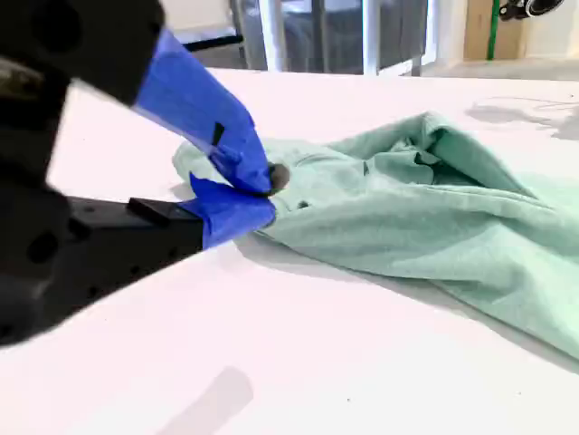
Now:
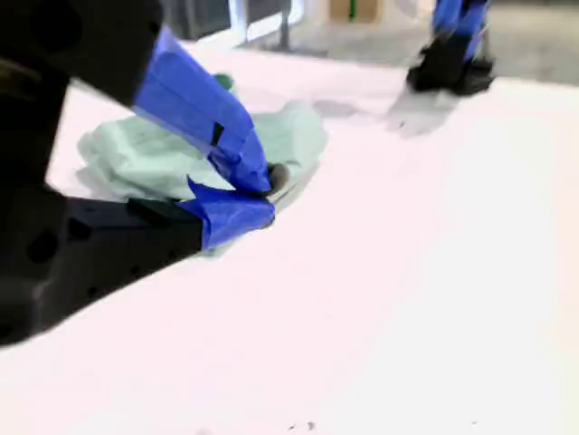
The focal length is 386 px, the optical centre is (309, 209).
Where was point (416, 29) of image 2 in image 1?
[568, 64]
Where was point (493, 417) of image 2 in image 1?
out of view
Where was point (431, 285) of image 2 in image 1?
out of view
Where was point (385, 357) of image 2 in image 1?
out of view
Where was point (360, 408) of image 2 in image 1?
out of view
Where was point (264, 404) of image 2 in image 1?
out of view
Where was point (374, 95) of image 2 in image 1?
[536, 114]
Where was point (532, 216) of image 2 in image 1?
out of view
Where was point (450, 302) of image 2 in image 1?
out of view
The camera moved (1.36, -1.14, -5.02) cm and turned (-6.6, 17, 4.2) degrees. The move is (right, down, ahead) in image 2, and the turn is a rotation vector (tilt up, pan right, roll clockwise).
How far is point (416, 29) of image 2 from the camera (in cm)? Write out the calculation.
In image 1: (568, 64)
Lens distortion: too large to triangulate
Depth ≈ 303.0 cm
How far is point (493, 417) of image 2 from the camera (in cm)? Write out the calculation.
In image 1: out of view, so can't triangulate
Depth ≈ 15.3 cm
